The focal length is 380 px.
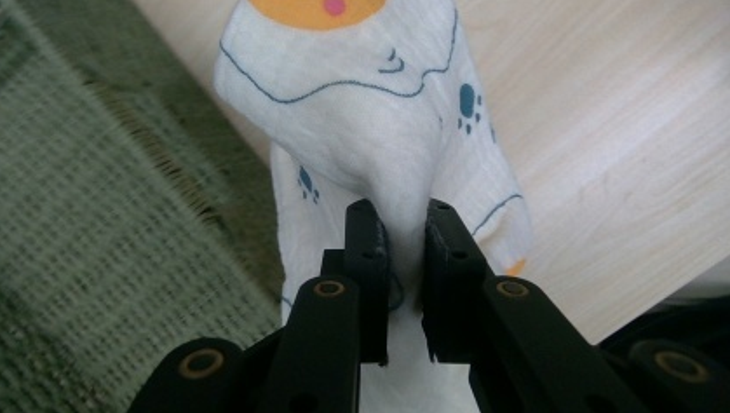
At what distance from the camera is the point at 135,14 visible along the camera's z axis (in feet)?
0.880

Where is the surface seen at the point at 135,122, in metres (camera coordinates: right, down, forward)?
(-0.113, -0.041, 0.184)

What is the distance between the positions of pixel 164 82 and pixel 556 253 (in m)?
0.297

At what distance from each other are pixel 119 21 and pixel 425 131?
252 millimetres

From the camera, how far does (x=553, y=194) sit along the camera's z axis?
0.276 metres

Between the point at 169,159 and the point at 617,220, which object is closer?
the point at 169,159

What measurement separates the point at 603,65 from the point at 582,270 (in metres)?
0.147

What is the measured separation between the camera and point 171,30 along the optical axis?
281 millimetres

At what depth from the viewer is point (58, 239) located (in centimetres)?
31.8

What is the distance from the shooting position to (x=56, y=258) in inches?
12.64

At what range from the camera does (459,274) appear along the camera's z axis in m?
0.076

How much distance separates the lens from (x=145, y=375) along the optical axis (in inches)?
13.08

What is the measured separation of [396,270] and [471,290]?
21 millimetres

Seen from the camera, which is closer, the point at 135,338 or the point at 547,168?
the point at 547,168

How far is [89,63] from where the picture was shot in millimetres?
185

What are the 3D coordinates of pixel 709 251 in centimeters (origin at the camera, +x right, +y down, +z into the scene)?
(24.9, 3.3, 27.1)

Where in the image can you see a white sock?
[370,128]
